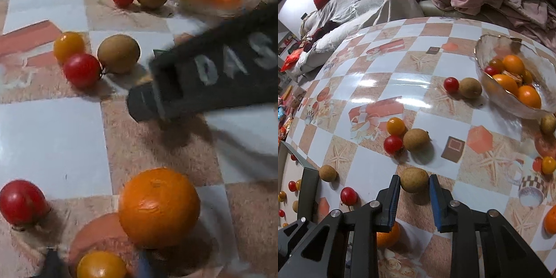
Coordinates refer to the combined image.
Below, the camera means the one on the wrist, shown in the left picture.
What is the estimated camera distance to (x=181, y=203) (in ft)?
0.363

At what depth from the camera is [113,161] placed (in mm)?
148

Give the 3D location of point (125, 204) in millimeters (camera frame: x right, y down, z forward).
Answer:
(-5, 28, 114)

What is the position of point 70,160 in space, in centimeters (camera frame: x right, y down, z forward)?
(-3.7, 1.1, 14.3)

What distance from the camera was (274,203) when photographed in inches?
6.17

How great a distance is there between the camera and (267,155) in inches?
6.84

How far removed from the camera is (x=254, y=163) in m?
0.168

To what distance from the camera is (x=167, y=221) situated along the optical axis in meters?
0.107

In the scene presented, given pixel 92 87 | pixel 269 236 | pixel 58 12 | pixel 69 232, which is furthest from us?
pixel 58 12

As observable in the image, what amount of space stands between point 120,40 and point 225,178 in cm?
10.5

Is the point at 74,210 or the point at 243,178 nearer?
the point at 74,210

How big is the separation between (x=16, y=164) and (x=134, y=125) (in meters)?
0.071

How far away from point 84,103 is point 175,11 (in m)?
0.139

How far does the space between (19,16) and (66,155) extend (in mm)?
137

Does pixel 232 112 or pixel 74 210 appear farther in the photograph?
pixel 232 112

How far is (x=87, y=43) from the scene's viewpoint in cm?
19.0

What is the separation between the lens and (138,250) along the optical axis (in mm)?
126

